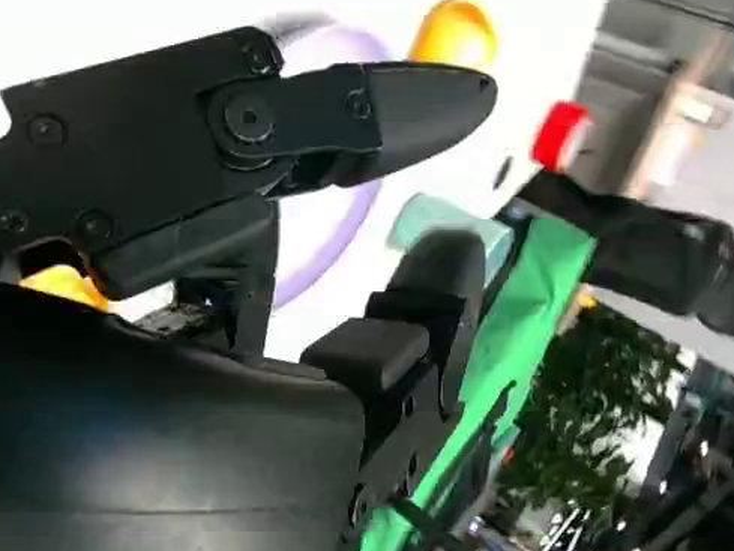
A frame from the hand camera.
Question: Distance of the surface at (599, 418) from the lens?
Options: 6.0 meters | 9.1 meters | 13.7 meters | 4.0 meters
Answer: 4.0 meters

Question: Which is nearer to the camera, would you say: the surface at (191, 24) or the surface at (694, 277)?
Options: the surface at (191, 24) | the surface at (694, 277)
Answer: the surface at (191, 24)

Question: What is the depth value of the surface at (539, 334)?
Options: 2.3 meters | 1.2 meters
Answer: 1.2 meters

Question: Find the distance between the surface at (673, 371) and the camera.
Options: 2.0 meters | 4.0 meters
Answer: 4.0 meters

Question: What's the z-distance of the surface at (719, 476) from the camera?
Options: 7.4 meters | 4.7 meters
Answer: 4.7 meters

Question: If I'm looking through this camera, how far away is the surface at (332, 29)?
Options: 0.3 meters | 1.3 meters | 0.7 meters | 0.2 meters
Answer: 0.3 meters

